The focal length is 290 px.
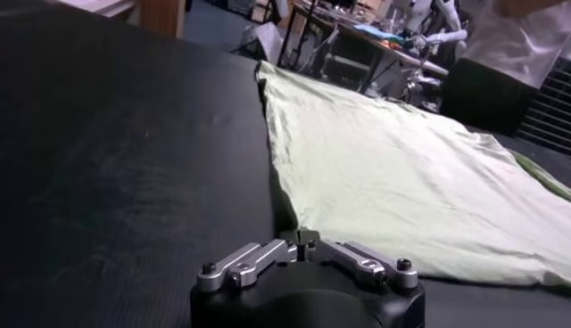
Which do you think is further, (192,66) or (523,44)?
(523,44)

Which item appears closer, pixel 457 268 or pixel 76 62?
pixel 457 268

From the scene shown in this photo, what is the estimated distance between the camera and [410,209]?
0.318 m

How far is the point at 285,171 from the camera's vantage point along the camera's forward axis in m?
0.295

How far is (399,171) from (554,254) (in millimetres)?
191

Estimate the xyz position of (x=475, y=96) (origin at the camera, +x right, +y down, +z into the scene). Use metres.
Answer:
(0.662, -0.238, 1.013)

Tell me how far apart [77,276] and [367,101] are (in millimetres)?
537

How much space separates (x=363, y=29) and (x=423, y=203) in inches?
72.32

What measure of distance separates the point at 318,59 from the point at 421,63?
33.60 inches

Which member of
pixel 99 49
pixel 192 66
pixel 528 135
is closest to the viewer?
pixel 99 49

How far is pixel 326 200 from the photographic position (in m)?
0.280

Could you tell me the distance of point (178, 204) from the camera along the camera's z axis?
220mm

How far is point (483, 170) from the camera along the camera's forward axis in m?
0.472

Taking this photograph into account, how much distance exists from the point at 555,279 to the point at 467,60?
98.0 centimetres

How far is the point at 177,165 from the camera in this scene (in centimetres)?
25.5

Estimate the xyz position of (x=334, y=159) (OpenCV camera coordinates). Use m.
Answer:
(0.058, -0.007, 0.354)

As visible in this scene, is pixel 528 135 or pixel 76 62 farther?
pixel 528 135

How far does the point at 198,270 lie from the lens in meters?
0.182

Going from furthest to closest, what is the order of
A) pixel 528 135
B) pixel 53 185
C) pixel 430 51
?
pixel 430 51 → pixel 528 135 → pixel 53 185

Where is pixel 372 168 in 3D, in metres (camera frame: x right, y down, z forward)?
(0.108, 0.004, 0.368)

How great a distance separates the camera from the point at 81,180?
8.17 inches

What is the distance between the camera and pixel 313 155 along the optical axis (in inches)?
13.61

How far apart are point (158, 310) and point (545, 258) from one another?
378mm
